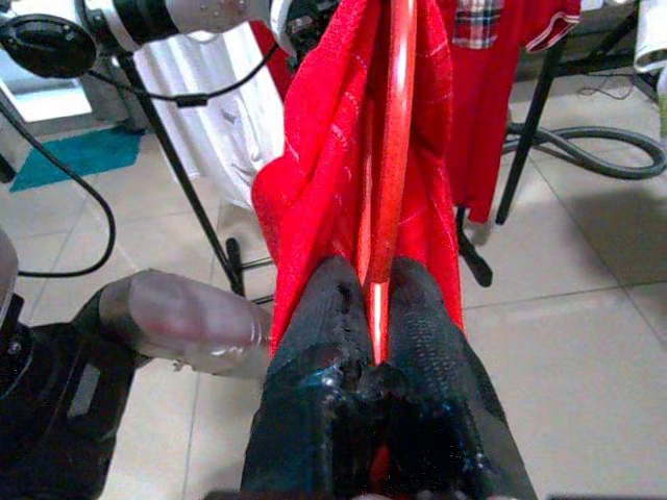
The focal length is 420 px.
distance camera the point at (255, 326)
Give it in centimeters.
about 51.6 cm

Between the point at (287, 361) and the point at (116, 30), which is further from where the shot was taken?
the point at (116, 30)

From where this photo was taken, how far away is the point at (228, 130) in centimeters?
about 83.4 cm

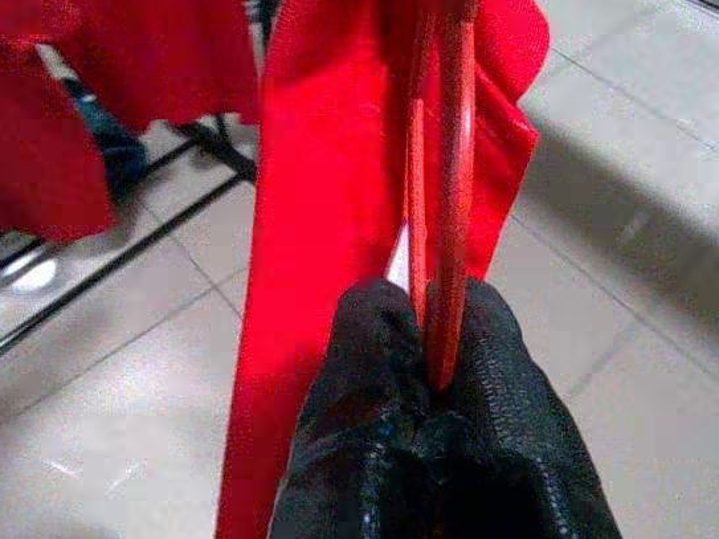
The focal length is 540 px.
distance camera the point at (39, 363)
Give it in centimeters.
about 83.0 cm

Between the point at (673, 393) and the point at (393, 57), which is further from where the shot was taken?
the point at (673, 393)

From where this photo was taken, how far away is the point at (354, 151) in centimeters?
about 13.7 cm

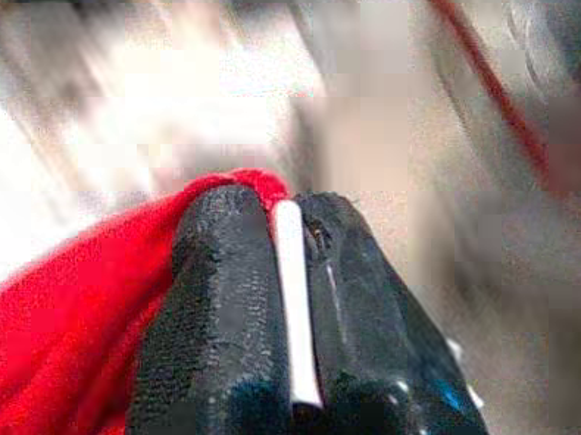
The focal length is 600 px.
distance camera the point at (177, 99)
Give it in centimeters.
about 85.3 cm

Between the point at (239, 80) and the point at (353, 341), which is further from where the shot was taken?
the point at (239, 80)

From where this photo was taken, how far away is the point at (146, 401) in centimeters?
about 6.0 cm

